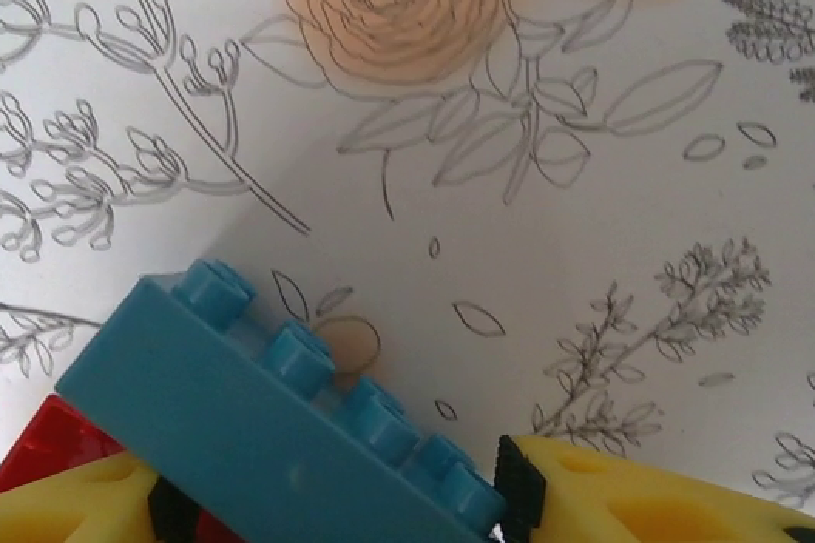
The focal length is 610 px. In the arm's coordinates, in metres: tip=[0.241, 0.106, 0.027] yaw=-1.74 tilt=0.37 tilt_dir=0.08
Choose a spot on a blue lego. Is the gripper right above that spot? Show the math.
Blue lego: pixel (289, 438)
Spot straight below the gripper: (347, 466)
Gap right in the picture ≈ -0.006 m
Gap up in the picture ≈ 0.012 m
Picture right, in the arm's axes = (cos(yaw), sin(yaw)) = (cos(-1.74), sin(-1.74)) = (-0.168, -0.986)
Picture up, in the arm's axes = (-sin(yaw), cos(yaw)) = (0.986, -0.168)
Move = gap right * picture right + gap up * picture up = -0.006 * (-0.168, -0.986) + 0.012 * (0.986, -0.168) = (0.013, 0.004) m
Goal = tip + move = (0.241, 0.106) + (0.013, 0.004) = (0.254, 0.110) m
Length of the move = sqrt(0.013^2 + 0.004^2) = 0.014 m
Lined up (within 0.02 m)? 0.014 < 0.02, so yes
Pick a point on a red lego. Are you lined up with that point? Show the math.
Red lego: pixel (51, 452)
Spot straight below the gripper: (347, 466)
Gap right in the picture ≈ -0.052 m
Gap up in the picture ≈ -0.001 m
Picture right, in the arm's axes = (cos(yaw), sin(yaw)) = (cos(-1.74), sin(-1.74)) = (-0.168, -0.986)
Picture up, in the arm's axes = (-sin(yaw), cos(yaw)) = (0.986, -0.168)
Move = gap right * picture right + gap up * picture up = -0.052 * (-0.168, -0.986) + (-0.001) * (0.986, -0.168) = (0.008, 0.051) m
Goal = tip + move = (0.241, 0.106) + (0.008, 0.051) = (0.249, 0.157) m
Length of the move = sqrt(0.008^2 + 0.051^2) = 0.052 m
Lined up (within 0.02 m)? 0.052 >= 0.02, so no
